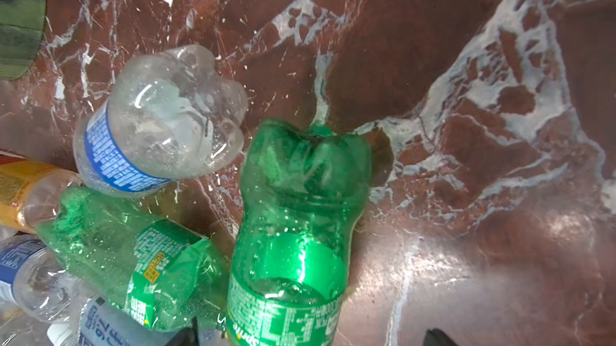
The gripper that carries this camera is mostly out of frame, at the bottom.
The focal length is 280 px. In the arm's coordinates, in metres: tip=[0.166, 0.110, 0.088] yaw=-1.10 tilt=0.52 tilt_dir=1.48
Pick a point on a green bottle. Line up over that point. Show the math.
Green bottle: pixel (289, 259)
Where the gripper would land: (341, 282)
Offset right in the image ≈ -0.019 m
Offset up in the image ≈ 0.013 m
Image right, in the arm's axes = (cos(yaw), sin(yaw)) = (cos(-1.10), sin(-1.10)) = (0.454, -0.891)
Image up, in the arm's axes = (-sin(yaw), cos(yaw)) = (0.891, 0.454)
Move = offset right × image right + offset up × image up = -0.019 × (0.454, -0.891) + 0.013 × (0.891, 0.454) = (0.003, 0.023) m
New position = tip + move = (0.166, 0.110) + (0.003, 0.023) = (0.169, 0.133) m
Distance to move = √(0.003² + 0.023²) = 0.023 m
Lined up before moving (within 0.02 m)? 0.023 ≥ 0.02, so no
